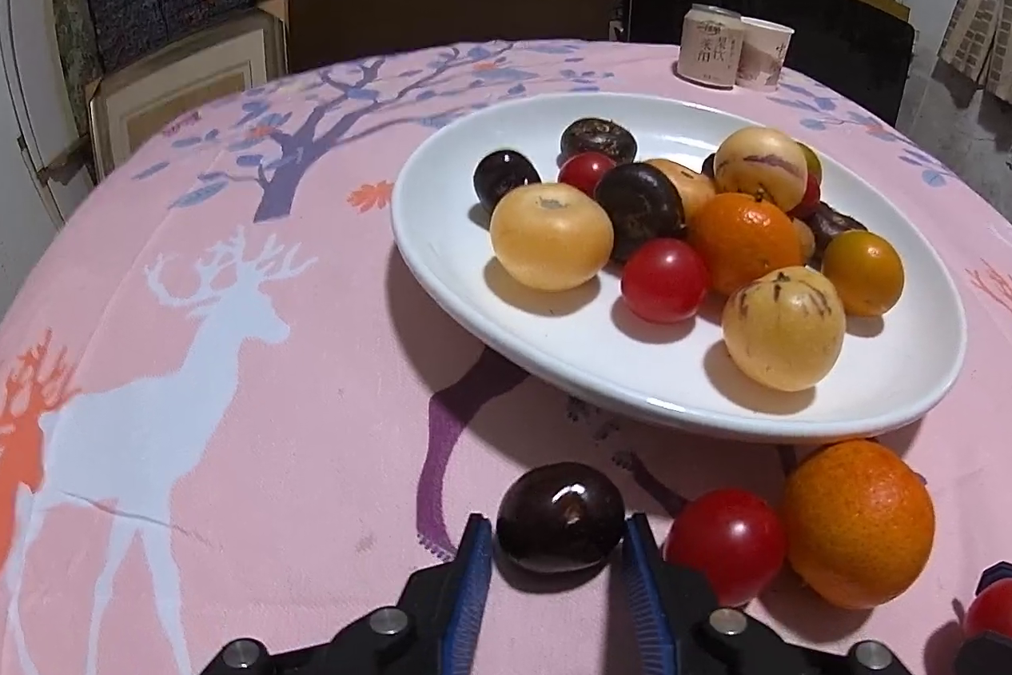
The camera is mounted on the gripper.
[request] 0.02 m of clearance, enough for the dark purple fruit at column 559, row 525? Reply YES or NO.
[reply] NO
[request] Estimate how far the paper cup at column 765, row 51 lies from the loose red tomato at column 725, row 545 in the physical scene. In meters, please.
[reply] Approximately 0.544 m.
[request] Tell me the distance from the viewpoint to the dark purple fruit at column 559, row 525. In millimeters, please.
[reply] Roughly 113 mm.
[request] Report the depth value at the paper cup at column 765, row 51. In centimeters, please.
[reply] 39.4 cm, roughly.
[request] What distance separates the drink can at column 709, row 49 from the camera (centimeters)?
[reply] Looks like 38.5 cm.
